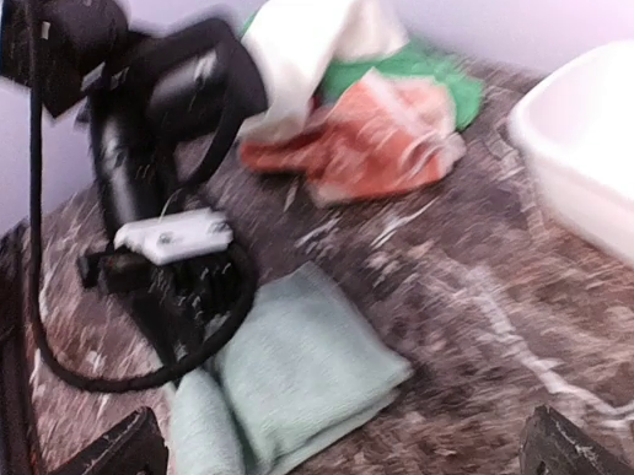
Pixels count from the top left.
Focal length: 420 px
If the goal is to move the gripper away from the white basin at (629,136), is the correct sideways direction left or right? left
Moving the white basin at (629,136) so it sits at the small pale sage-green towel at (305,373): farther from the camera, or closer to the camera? closer
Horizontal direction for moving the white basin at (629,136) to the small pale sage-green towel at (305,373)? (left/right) left
